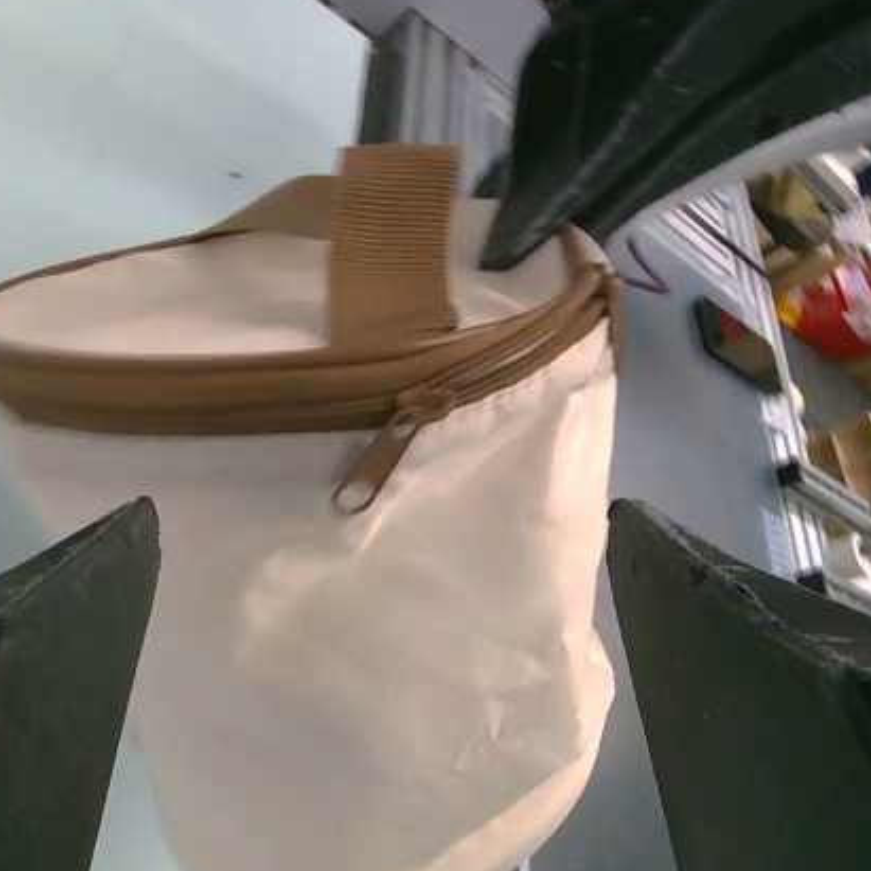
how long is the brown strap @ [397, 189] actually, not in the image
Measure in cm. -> 4.2 centimetres
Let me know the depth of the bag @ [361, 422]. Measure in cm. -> 16.4 centimetres
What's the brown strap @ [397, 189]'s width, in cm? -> 2.3 centimetres
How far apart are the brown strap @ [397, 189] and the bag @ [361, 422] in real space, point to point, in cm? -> 5.0 centimetres
